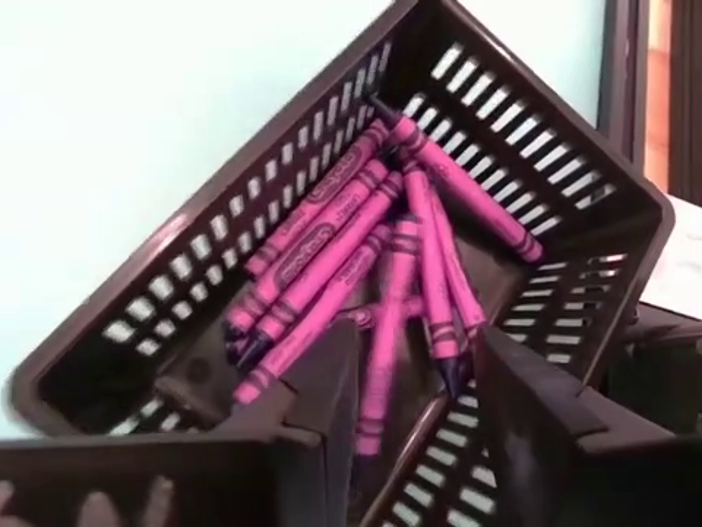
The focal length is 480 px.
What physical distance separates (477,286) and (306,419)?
0.132m

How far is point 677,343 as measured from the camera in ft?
0.469

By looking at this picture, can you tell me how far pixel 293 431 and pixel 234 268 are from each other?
0.319 ft

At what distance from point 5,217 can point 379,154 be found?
0.396ft

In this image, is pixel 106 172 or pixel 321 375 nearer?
pixel 321 375

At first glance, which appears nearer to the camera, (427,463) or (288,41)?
(427,463)

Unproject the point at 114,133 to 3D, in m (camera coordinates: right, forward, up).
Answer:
(-0.078, 0.160, 0.043)

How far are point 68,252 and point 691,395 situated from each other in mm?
191

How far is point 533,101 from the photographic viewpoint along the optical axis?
152 millimetres

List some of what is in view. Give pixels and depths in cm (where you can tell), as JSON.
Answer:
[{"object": "black basket", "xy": [122, 365]}, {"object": "magenta crayons", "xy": [340, 251], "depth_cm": 15.9}]

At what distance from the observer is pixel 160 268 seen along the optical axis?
109 mm

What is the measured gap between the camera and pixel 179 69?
0.172m

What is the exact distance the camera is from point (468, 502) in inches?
5.27

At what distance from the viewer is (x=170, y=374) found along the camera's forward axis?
14.7 cm

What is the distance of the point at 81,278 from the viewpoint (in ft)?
0.483

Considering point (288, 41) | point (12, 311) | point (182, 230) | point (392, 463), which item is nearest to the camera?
point (182, 230)

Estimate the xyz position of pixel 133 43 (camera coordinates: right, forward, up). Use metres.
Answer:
(-0.076, 0.169, 0.077)

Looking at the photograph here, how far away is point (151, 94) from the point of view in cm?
16.6
